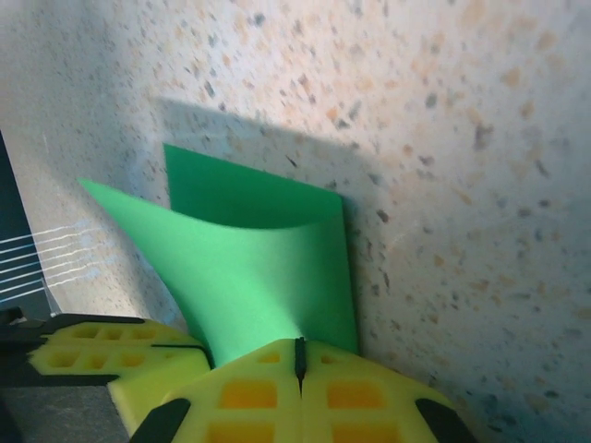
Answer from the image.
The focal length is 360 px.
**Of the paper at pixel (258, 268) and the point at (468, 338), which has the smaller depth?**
the point at (468, 338)

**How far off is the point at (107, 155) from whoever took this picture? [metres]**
approximately 0.189 metres

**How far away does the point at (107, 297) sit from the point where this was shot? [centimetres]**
approximately 28.3 centimetres

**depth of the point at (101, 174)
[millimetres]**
approximately 208 millimetres

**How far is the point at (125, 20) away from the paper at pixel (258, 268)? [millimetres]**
approximately 107 millimetres

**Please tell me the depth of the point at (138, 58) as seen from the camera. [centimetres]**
approximately 13.2 centimetres

